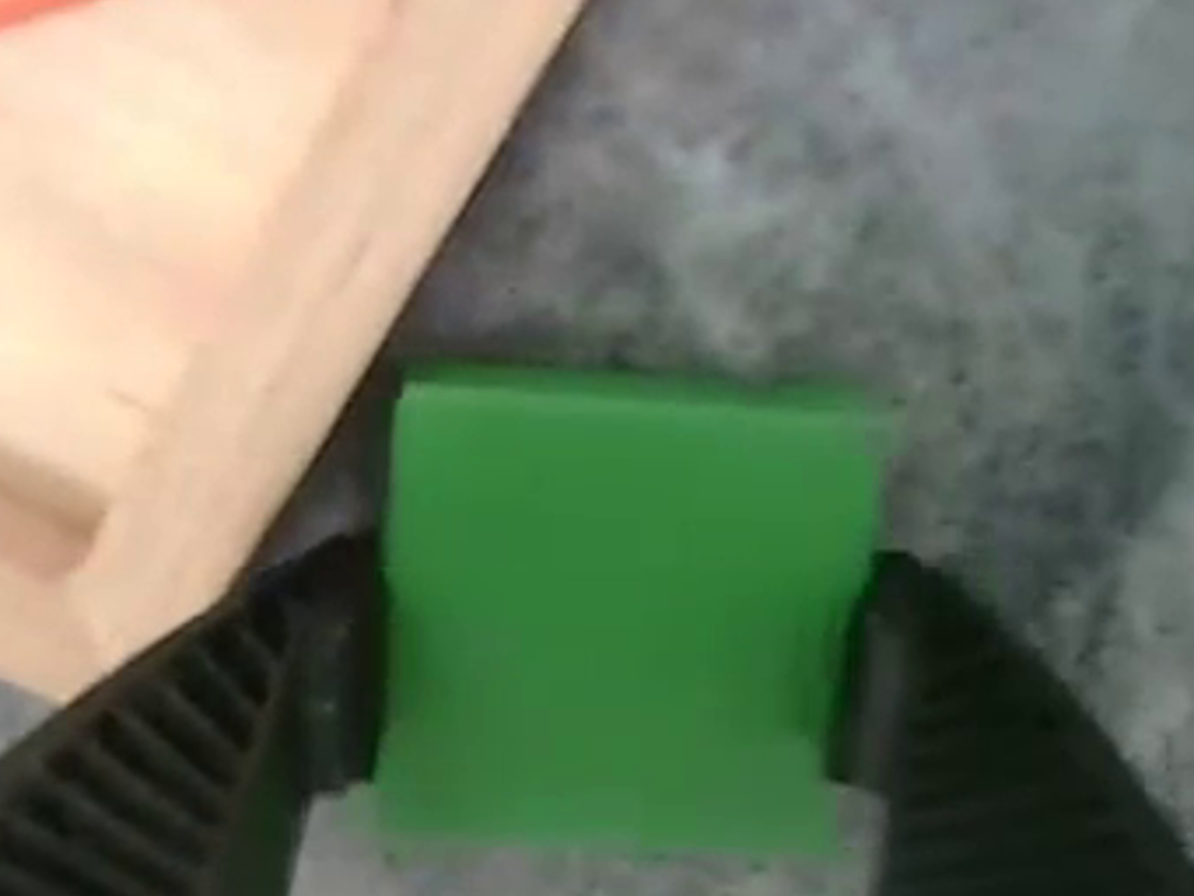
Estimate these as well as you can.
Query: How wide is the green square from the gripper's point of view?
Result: Around 3.5 centimeters across.
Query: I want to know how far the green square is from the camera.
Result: The depth is 11.7 centimeters.
